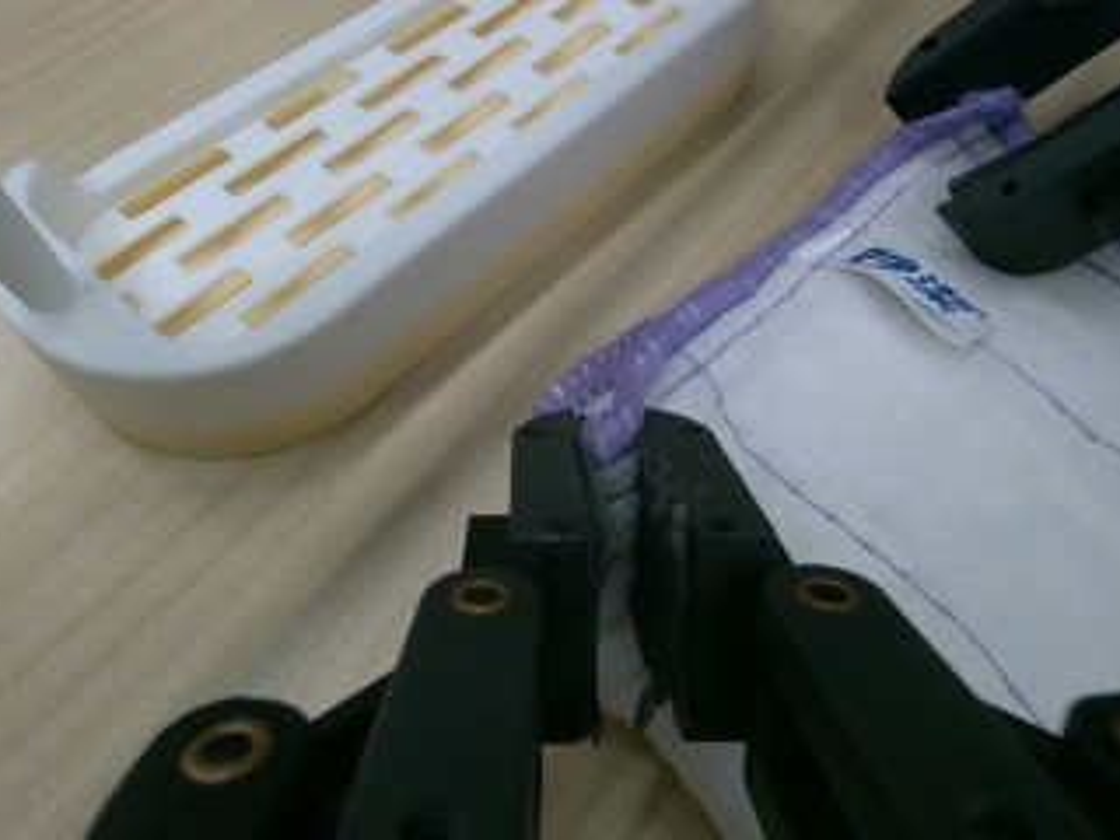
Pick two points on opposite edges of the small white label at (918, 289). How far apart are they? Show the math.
Actual size: about 2.4 cm
Edges: (865, 249), (982, 338)
Size in the image = sqrt((982 - 865)^2 + (338 - 249)^2) = 147 px
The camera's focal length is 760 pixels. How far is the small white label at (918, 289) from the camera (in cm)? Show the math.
Distance = focal length * actual size / size in the image = 760 * 2.4 / 147 = 12.4 cm
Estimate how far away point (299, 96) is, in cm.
15.0
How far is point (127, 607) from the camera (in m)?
0.112
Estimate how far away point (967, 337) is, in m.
0.114
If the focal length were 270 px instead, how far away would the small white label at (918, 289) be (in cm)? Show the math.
Distance = focal length * actual size / size in the image = 270 * 2.4 / 147 = 4.4 cm
